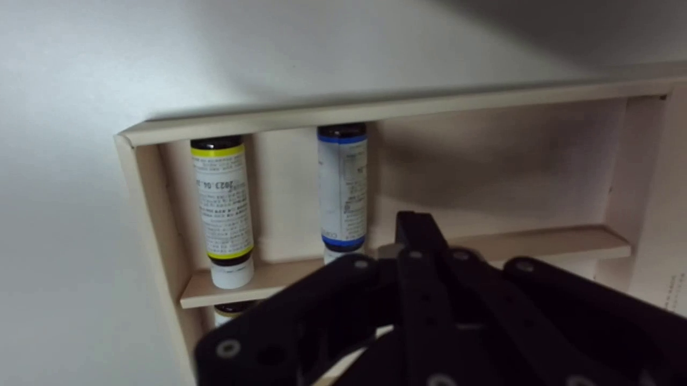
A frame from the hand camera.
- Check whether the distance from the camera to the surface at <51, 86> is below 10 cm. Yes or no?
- No
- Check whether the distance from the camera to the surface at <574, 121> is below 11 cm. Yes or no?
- No
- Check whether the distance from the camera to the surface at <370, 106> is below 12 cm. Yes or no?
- No
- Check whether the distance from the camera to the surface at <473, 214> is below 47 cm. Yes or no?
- Yes
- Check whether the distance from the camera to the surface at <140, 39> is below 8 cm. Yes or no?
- No
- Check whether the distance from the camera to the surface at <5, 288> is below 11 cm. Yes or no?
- No
